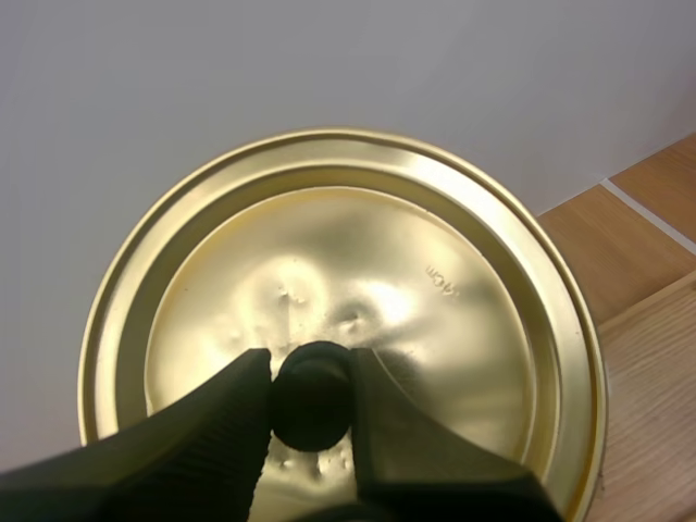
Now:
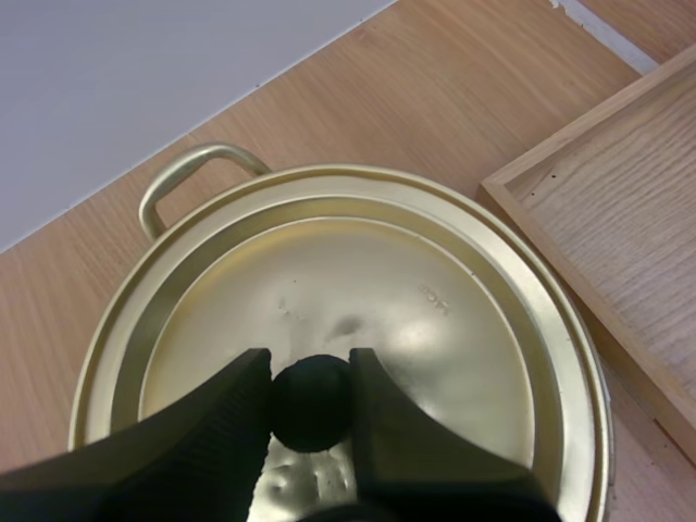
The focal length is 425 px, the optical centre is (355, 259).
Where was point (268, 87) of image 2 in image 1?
hidden
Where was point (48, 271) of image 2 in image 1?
hidden
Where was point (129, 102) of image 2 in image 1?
hidden
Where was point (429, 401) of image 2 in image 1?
hidden
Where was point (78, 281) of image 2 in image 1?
hidden
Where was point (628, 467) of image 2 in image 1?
out of view
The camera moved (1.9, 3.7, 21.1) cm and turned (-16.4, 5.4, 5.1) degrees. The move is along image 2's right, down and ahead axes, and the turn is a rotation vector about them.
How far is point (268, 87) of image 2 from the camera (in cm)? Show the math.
In image 1: hidden, so can't triangulate
Depth by eye ≈ 27.8 cm
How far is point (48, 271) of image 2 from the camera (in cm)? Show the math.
In image 1: hidden, so can't triangulate
Depth by eye ≈ 25.9 cm
